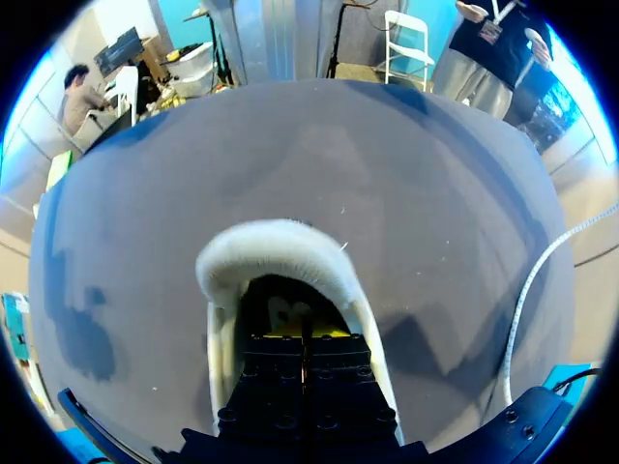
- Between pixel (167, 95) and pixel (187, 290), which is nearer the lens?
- pixel (187, 290)
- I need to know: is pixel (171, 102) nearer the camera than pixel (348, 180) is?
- no
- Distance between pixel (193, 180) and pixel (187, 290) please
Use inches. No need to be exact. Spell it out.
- five inches
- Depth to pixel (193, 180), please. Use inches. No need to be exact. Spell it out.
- seven inches
